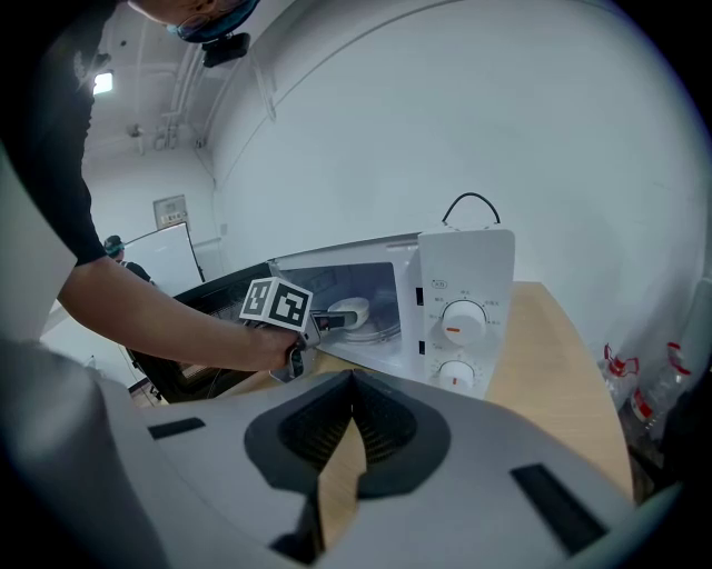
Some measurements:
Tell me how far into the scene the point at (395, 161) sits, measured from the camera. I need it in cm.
58.4 cm

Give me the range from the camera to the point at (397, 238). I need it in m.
0.175 m

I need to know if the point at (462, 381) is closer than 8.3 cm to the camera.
No

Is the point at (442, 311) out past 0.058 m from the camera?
Yes

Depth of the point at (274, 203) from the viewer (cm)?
109.5 cm

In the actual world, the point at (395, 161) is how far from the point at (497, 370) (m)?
0.751 m

